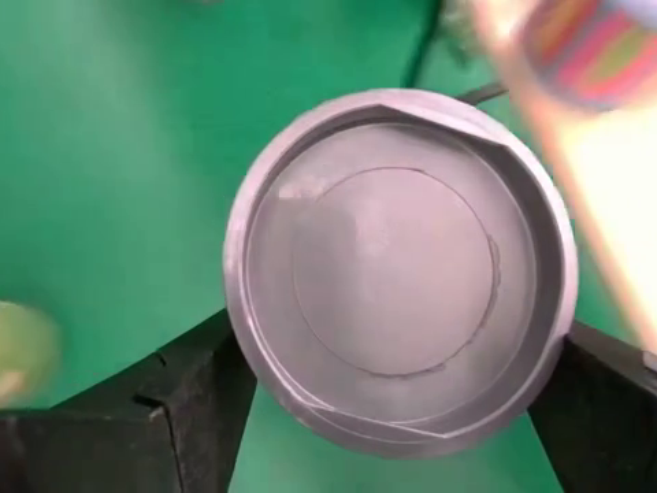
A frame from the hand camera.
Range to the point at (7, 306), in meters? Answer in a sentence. In this image, the depth of the point at (7, 306) is roughly 0.271 meters.
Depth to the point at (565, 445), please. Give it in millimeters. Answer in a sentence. The range from the camera to the point at (565, 445) is 81 millimeters.
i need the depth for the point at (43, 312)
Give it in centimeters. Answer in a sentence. The point at (43, 312) appears at a camera distance of 30.5 centimeters.
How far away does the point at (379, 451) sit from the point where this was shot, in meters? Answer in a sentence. From the lens, the point at (379, 451) is about 0.079 meters away.
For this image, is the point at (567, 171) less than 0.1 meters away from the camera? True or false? False.
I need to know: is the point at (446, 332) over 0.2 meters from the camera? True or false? False.
